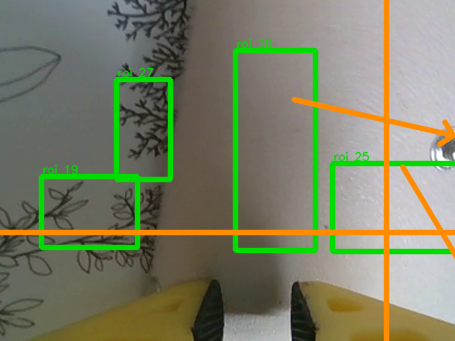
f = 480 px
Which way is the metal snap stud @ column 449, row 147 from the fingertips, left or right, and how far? right 3.8 cm
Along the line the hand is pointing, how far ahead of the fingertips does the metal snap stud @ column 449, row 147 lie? 1.4 cm
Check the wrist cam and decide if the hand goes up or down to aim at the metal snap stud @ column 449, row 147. up
